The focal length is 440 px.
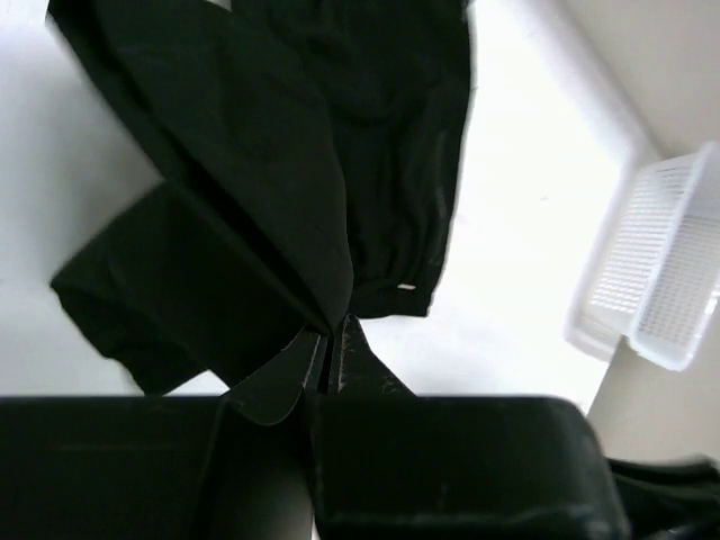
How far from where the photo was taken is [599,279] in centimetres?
76.1

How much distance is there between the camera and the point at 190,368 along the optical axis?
41.1cm

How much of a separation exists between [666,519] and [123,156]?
53.1cm

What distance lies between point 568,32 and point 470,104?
0.669 feet

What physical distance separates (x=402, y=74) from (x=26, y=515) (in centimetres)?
50.3

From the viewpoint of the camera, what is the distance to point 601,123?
0.677 meters

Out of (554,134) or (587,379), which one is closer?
(554,134)

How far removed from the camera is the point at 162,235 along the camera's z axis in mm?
354

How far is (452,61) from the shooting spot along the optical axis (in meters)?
0.497

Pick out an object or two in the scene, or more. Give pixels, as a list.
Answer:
- black cloth (322,266)

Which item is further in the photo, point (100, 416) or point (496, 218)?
point (496, 218)

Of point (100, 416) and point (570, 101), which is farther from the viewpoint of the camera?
point (570, 101)

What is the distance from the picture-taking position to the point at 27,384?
0.367 m

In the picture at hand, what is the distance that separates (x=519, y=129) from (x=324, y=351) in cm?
57.5

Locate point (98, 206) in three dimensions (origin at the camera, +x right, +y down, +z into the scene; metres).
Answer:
(-0.210, -0.056, 0.364)

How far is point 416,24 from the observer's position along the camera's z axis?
46.6 centimetres

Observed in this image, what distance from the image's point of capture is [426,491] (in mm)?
30

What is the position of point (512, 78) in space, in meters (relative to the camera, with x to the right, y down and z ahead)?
(0.207, -0.253, 0.565)
